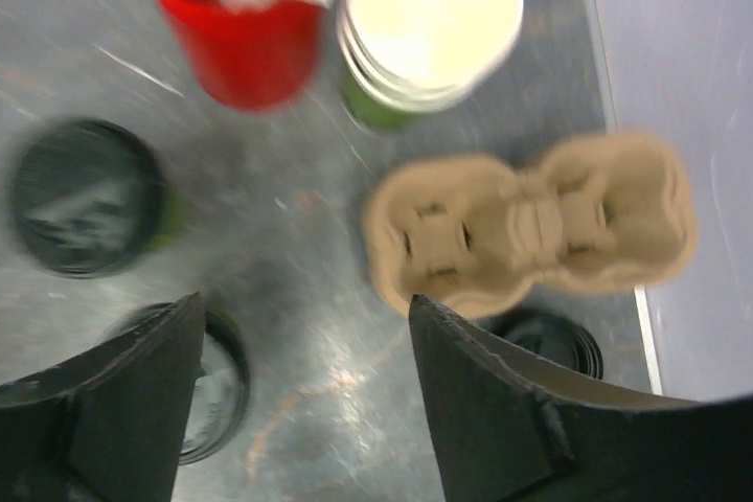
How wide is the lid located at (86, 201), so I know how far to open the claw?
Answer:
Close to 7.9 cm.
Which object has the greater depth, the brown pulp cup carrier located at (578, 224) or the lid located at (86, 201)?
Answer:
The brown pulp cup carrier lies farther out.
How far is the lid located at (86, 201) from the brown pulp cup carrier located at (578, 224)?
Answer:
That's roughly 31.6 cm.
